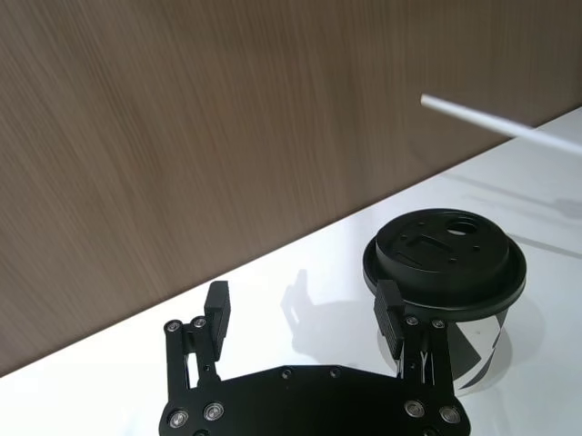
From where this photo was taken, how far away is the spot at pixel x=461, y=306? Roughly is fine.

Approximately 18 centimetres.

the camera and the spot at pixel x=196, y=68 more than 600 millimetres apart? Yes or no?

No

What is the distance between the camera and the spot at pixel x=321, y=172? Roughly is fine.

Around 41 centimetres.

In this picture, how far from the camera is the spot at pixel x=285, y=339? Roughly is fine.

It's about 31 centimetres away.

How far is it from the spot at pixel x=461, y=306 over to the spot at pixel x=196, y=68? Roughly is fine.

28 centimetres or so.

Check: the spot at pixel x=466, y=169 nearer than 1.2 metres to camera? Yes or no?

Yes

